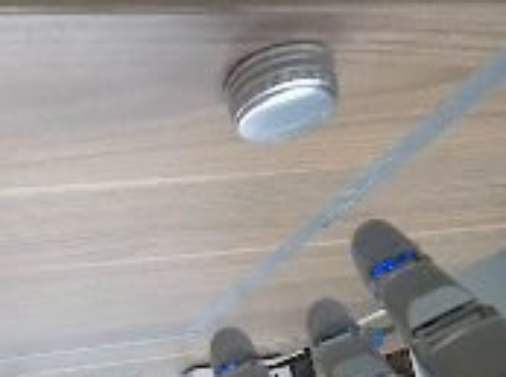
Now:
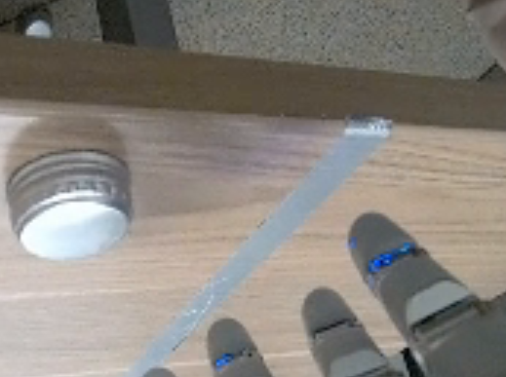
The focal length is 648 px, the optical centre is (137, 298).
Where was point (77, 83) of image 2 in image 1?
out of view
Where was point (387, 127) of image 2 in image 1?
out of view
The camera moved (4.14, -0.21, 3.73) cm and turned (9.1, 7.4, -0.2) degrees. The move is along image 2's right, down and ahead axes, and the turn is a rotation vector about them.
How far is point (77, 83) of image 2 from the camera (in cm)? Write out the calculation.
Match in image 1: out of view, so can't triangulate
Depth ≈ 17.9 cm
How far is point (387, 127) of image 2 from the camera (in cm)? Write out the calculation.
Match in image 1: out of view, so can't triangulate
Depth ≈ 21.5 cm
